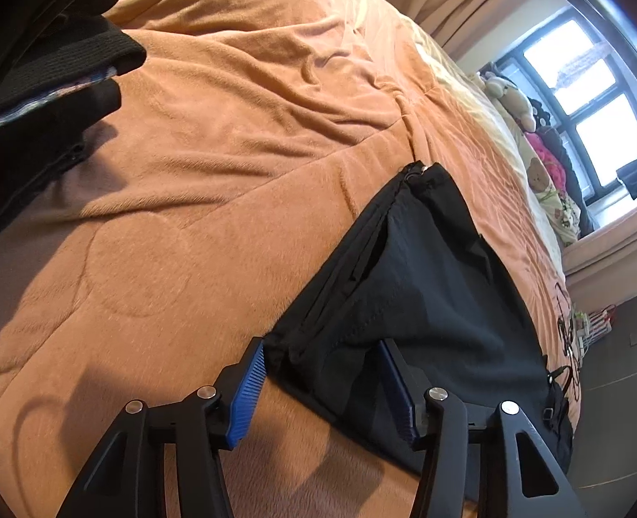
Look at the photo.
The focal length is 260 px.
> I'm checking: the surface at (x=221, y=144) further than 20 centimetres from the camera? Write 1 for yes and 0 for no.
0
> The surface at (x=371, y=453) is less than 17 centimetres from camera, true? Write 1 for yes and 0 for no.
1
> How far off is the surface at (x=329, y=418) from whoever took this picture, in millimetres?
The surface at (x=329, y=418) sits about 104 millimetres away.
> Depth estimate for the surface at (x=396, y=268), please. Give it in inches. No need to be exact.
It's about 6 inches away.
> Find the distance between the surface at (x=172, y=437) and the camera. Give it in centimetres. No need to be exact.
Maybe 6 centimetres.
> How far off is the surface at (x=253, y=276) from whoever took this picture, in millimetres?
It's about 121 millimetres away.
